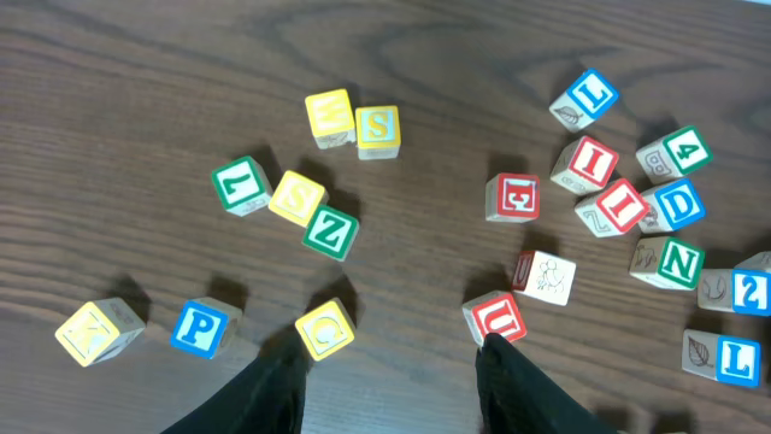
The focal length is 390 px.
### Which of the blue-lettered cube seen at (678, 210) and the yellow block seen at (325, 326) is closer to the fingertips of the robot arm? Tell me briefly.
It's the yellow block.

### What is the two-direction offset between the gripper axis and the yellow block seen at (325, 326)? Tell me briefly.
Move 4.1 cm left and 10.4 cm down.

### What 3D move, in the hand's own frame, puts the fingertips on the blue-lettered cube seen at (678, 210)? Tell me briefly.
It's 20.7 cm right, 4.5 cm down and 18.0 cm forward.

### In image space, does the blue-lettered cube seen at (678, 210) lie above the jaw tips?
Yes.

